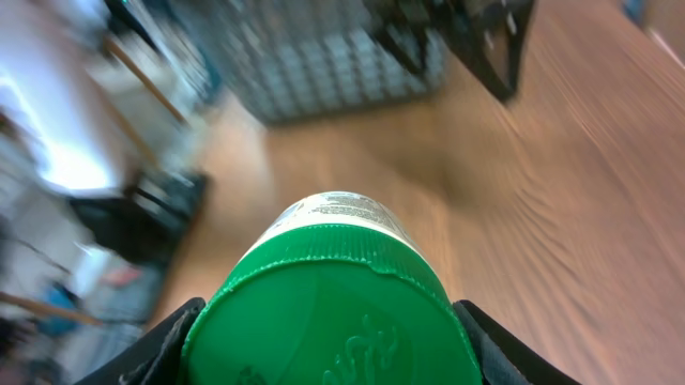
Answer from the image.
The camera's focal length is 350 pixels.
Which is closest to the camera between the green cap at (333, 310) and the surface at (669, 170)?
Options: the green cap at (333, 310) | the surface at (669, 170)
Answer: the green cap at (333, 310)
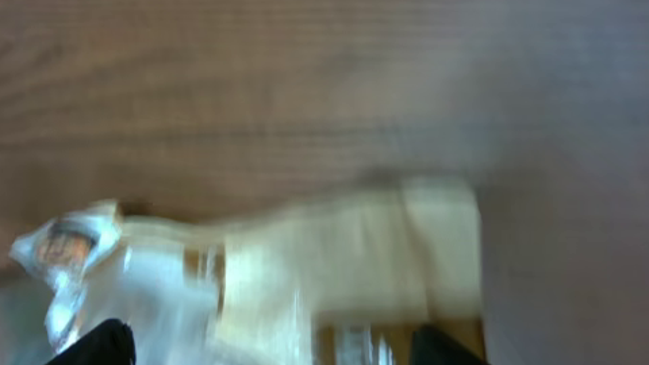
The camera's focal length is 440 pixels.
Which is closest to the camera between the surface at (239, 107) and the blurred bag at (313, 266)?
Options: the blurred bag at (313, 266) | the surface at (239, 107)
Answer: the blurred bag at (313, 266)
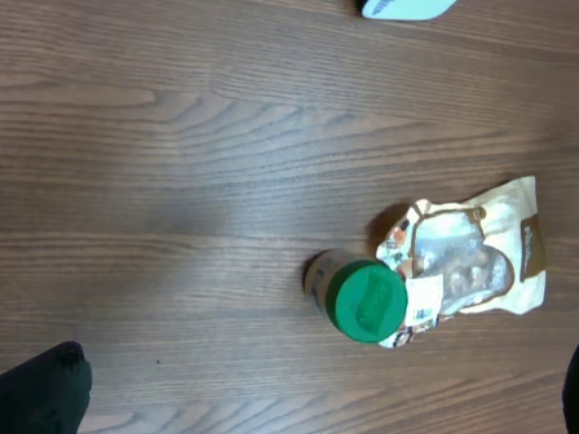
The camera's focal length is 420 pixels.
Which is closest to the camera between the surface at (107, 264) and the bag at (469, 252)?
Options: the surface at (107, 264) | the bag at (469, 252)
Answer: the surface at (107, 264)
